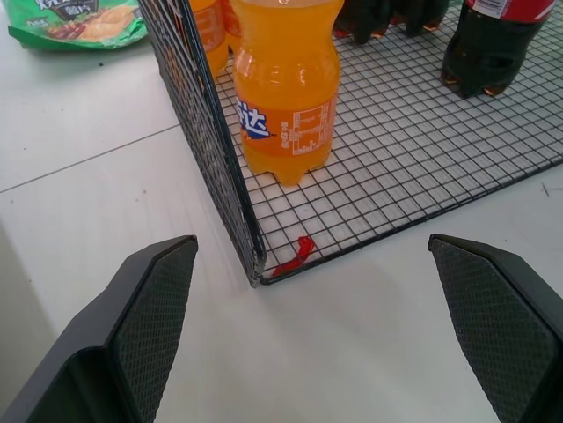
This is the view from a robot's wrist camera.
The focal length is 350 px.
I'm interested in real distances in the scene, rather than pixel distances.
Input: Find the distance between the spot at pixel <95, 84> and the spot at pixel <151, 317>. Roughly is fine. Reply in plain English.
Output: 31 centimetres
Input: depth of the spot at pixel <69, 188>
Roughly is fine. Reply in plain English.
Output: Maybe 25 centimetres.
Input: Is the spot at pixel <226, 44> less than 20 centimetres away from where the picture was taken? Yes or no?
Output: no
Input: Which of the spot at pixel <151, 317> or the spot at pixel <413, 59> is the shorter distance from the camera? Reply in plain English.
Output: The spot at pixel <151, 317> is closer.
Input: what depth is the spot at pixel <281, 285> at
Roughly is fine. Reply in plain English.
Output: 20 centimetres.
Input: Judge whether the spot at pixel <302, 263> lies more than 29 centimetres away from the camera. Yes or no?
Output: no
Input: What's the z-distance of the spot at pixel <95, 84> from the camera? Roughly is fine. Reply in plain English.
Output: That's 31 centimetres.
